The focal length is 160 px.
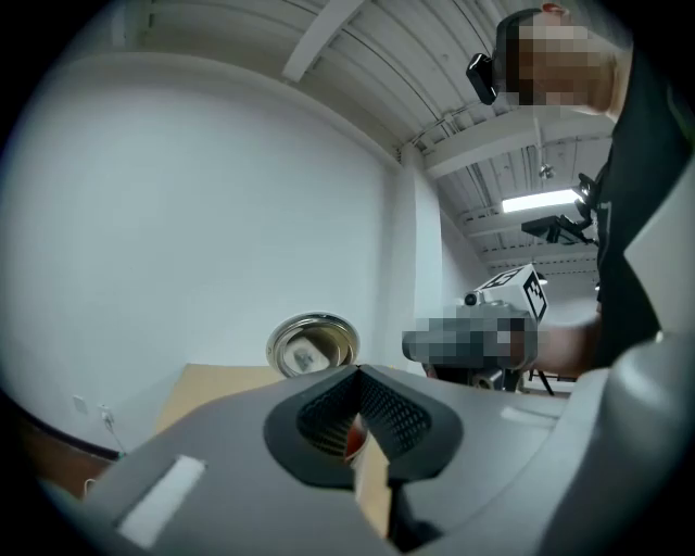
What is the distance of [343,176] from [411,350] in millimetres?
1250

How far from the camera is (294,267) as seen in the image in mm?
875

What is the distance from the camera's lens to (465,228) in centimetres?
246.1

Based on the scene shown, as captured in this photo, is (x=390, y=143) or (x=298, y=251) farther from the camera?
(x=390, y=143)

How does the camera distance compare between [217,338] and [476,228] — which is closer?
[217,338]

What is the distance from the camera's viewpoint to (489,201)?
1.859 metres

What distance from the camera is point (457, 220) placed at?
2.257 meters

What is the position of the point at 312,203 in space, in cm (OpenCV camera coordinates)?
(-22.8, -46.3, 93.5)

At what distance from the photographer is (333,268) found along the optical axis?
3.342ft

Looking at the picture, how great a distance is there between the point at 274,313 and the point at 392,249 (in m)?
1.016

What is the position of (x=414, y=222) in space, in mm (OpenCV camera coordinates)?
(511, -452, 1205)

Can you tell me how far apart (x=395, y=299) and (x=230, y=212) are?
3.915 feet

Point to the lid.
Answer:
(313, 346)

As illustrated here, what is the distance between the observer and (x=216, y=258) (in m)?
0.646

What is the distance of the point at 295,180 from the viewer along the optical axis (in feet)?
2.857

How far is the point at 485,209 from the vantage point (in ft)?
6.567

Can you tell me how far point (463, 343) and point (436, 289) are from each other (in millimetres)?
1358

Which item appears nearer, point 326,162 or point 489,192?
point 326,162
